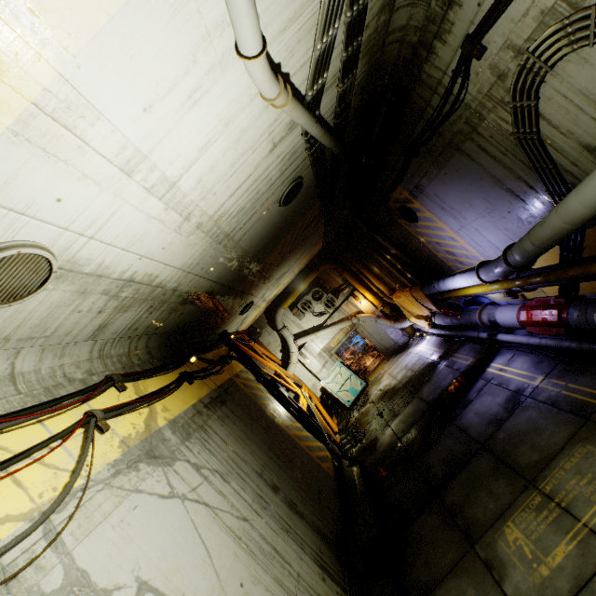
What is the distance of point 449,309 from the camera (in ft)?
37.6

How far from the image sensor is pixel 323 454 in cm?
1007

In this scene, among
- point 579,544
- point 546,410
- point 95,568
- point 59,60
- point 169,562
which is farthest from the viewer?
point 546,410

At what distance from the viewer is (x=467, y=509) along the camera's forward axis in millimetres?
5809

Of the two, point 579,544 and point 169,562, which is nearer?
point 169,562

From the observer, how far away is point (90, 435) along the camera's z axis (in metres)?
3.83

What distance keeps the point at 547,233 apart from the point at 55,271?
280 inches

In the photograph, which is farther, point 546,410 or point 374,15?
point 546,410

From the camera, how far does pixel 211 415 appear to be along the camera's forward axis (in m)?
6.73

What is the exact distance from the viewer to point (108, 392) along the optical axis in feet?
16.1

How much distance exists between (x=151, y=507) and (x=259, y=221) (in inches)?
217

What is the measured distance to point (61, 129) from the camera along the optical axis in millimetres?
2340

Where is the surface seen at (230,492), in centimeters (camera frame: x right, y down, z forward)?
(-117, 336, 516)

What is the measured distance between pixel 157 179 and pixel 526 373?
877cm

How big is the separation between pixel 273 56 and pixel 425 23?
3.42 metres

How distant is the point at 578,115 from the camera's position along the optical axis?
449 cm

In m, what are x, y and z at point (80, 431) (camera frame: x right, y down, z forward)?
(-2.88, 1.77, 3.94)

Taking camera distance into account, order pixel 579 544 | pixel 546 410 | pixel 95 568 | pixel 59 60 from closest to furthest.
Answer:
pixel 59 60
pixel 95 568
pixel 579 544
pixel 546 410

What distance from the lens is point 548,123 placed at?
4891mm

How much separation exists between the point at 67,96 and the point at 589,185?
586cm

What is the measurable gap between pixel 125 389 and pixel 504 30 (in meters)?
8.20

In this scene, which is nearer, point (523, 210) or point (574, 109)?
point (574, 109)

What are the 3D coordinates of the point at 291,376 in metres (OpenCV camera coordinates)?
(-0.33, 4.33, 16.41)
